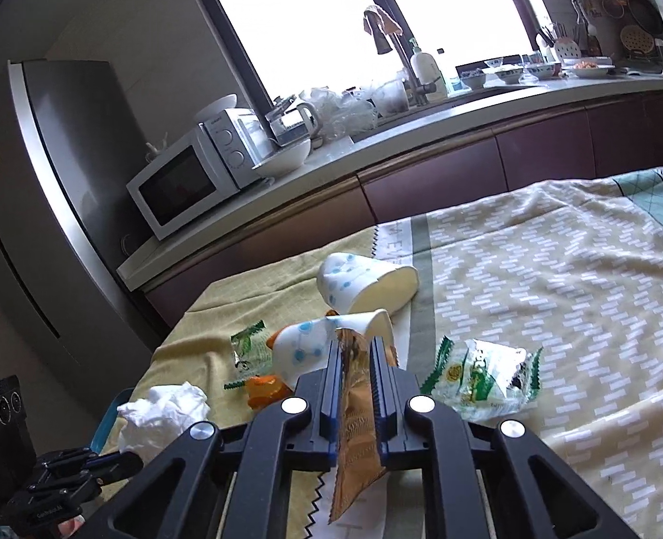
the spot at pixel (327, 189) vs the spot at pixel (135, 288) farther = the spot at pixel (135, 288)
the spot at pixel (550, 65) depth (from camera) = 680 millimetres
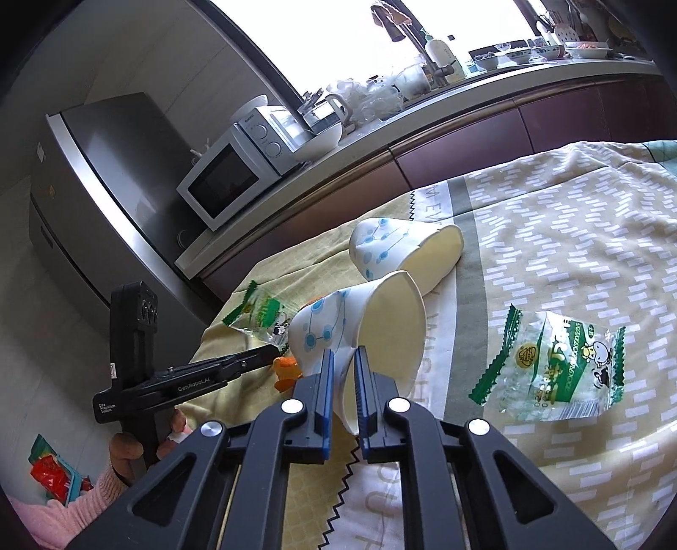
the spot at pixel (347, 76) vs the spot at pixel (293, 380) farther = the spot at pixel (347, 76)
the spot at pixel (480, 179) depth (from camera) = 245 millimetres
